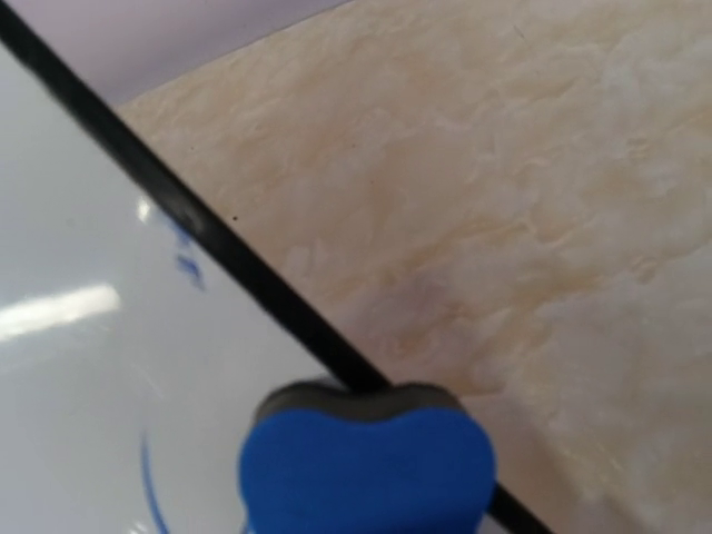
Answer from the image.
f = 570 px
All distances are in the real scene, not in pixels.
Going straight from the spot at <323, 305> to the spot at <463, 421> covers 0.143 m.
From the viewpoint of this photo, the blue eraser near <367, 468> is 0.082 m away.
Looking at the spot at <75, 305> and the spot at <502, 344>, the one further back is the spot at <502, 344>.
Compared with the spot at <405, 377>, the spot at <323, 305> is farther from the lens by 0.037 m.
